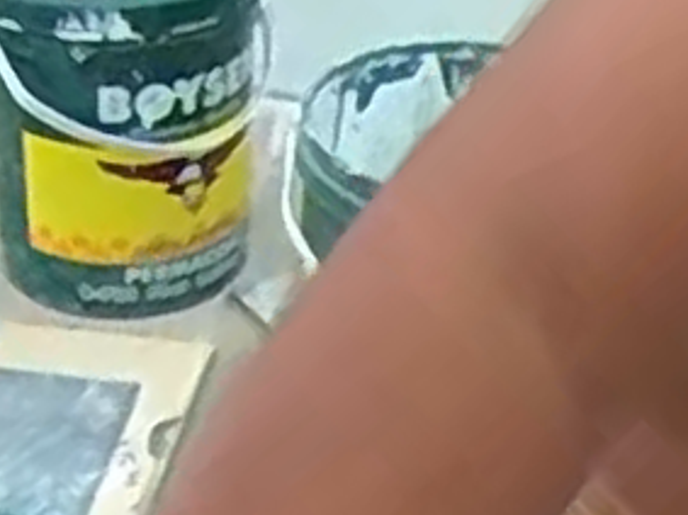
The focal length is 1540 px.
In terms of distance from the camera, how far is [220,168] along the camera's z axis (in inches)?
36.65

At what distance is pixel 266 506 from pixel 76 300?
646 millimetres

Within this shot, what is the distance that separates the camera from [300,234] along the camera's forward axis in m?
0.78

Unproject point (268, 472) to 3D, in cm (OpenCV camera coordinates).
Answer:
(-1.6, 4.5, 32.3)

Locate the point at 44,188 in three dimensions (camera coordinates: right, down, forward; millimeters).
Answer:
(-175, -40, 890)

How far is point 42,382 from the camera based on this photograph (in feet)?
2.94

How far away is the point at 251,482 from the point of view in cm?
32.2

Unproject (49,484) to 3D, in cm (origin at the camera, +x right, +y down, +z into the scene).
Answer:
(-15.8, 12.2, 81.7)

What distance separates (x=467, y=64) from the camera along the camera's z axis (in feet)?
2.79

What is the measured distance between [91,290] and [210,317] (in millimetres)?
77

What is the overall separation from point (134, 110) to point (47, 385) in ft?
0.56

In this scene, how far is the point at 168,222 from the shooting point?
0.93 m

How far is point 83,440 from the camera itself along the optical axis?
0.85 m

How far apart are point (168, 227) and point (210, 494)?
617 millimetres

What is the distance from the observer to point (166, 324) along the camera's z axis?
95.2 cm

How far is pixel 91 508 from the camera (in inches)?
31.87
